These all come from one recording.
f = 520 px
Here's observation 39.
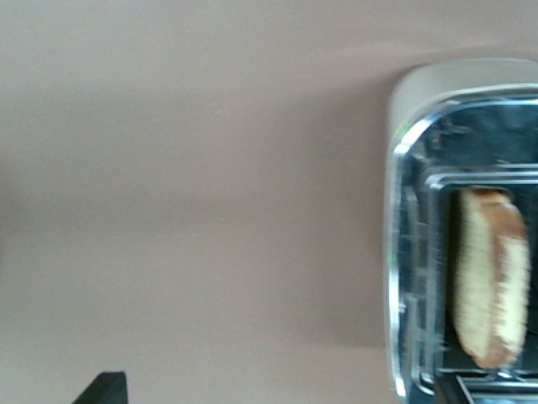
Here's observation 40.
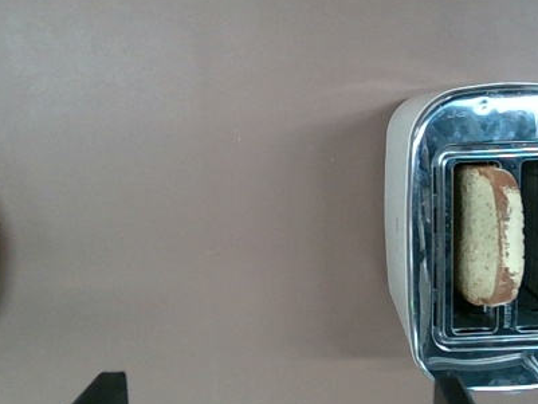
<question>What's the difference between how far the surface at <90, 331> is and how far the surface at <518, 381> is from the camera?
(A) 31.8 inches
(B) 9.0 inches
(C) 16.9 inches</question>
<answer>B</answer>
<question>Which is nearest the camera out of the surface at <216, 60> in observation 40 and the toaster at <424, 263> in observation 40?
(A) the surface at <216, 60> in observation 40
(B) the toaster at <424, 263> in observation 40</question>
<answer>B</answer>
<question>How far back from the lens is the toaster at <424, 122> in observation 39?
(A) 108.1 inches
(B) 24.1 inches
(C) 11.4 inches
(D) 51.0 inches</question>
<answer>C</answer>
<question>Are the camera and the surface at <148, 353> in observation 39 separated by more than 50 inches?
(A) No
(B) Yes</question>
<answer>A</answer>
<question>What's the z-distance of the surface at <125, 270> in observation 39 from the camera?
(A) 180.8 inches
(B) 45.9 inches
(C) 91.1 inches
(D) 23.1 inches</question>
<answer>D</answer>
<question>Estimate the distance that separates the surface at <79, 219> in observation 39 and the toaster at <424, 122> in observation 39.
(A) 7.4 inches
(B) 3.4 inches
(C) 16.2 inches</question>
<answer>C</answer>
